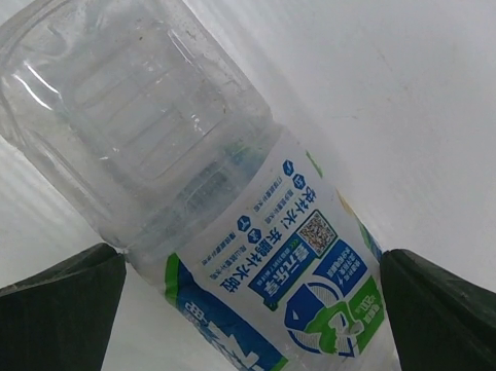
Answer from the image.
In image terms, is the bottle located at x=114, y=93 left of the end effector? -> Yes.
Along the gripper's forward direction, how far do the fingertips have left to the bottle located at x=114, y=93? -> Still 0.021 metres.
